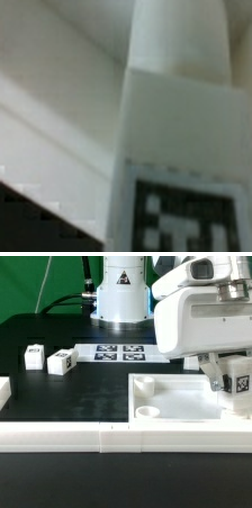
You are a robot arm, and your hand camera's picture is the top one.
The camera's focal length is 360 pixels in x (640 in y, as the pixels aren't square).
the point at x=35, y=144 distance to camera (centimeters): 11.8
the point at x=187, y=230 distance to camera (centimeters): 6.9
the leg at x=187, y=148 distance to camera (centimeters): 7.8
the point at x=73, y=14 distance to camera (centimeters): 12.7
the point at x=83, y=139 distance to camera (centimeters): 11.6
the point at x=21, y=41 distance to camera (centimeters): 11.6
